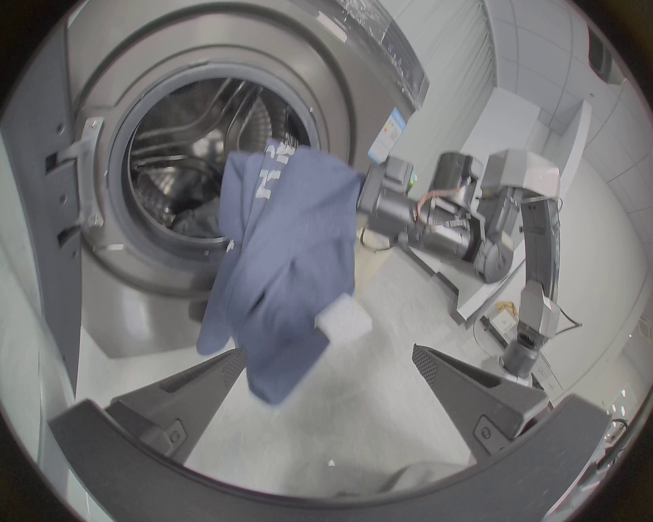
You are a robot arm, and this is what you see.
Which lies at the greater depth: the surface at column 207, row 279 or the surface at column 370, row 371? Answer: surface at column 370, row 371
Which lies at the greater depth: the surface at column 386, row 387 or the surface at column 242, row 391? Answer: surface at column 386, row 387
Which lies at the greater depth: the surface at column 393, row 332 or the surface at column 237, row 110? Answer: surface at column 393, row 332
From where this photo was taken, how far away is the surface at column 387, row 353 in m? A rough figure will do. Answer: 0.75
